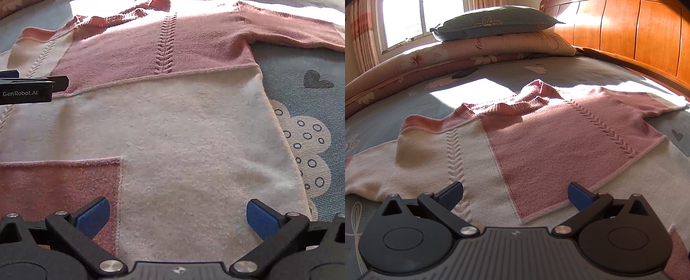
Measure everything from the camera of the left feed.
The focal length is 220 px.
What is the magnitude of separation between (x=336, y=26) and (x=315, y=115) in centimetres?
27.3

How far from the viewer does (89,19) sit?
0.373m

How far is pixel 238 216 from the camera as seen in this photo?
0.499 ft

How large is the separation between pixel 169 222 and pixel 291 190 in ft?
0.307

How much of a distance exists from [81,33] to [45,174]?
11.61 inches

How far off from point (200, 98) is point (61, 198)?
160 millimetres

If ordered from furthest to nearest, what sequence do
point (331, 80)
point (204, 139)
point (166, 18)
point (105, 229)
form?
point (166, 18)
point (331, 80)
point (204, 139)
point (105, 229)

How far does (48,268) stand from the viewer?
49 millimetres

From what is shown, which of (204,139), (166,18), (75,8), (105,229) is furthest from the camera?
(75,8)

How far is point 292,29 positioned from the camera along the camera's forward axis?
29.3 cm

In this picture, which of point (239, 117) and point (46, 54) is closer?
point (239, 117)

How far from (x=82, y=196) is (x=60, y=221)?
10.2 cm

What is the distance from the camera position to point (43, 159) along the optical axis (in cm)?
20.1

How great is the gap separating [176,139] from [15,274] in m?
0.164

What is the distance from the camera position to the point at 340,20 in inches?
13.18

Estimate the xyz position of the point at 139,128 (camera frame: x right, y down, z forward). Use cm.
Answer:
(-3.1, -1.1, 21.0)

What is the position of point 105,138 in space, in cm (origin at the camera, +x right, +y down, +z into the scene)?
(-6.3, -0.1, 20.7)

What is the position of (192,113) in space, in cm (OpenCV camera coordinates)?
(1.9, -2.5, 21.3)

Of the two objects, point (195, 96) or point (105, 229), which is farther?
point (195, 96)

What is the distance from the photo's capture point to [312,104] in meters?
0.207

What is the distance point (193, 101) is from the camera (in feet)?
0.727

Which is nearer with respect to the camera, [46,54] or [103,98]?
[103,98]

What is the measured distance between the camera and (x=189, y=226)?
15.3 centimetres
